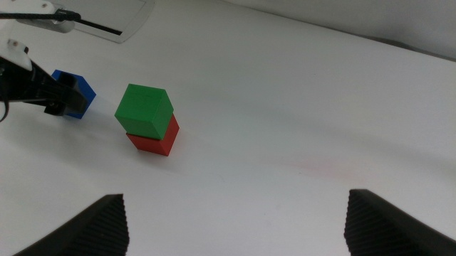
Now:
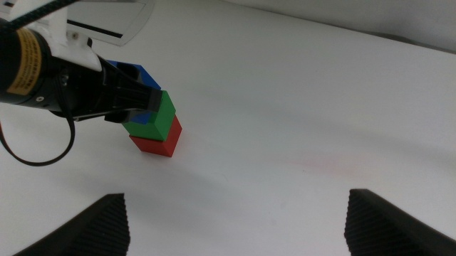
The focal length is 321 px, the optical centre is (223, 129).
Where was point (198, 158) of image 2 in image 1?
[195, 157]
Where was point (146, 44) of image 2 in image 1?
[145, 42]
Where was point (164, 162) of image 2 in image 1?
[161, 161]
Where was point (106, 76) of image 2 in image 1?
moved
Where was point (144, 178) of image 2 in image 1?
[140, 177]
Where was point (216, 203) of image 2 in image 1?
[211, 203]
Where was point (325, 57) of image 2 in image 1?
[325, 61]
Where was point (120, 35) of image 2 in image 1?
[120, 33]
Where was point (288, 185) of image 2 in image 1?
[285, 187]
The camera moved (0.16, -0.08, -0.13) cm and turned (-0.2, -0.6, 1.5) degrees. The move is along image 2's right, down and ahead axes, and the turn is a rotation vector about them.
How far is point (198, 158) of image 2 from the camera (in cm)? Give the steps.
In image 1: (195, 157)
Lens distortion: small
Without the rotation = (195, 157) rotated by (0.2, 0.6, -1.5) degrees = (199, 157)
Shift in x = 199 - 198 = 1 px, too small to triangulate
Depth ≈ 46.8 cm
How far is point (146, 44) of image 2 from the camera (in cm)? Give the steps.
In image 1: (145, 42)
Lens distortion: small
Without the rotation = (145, 42) rotated by (0.2, 0.6, -1.5) degrees = (146, 43)
Shift in y = 43 - 44 = -1 px, too small to triangulate
Depth ≈ 58.4 cm
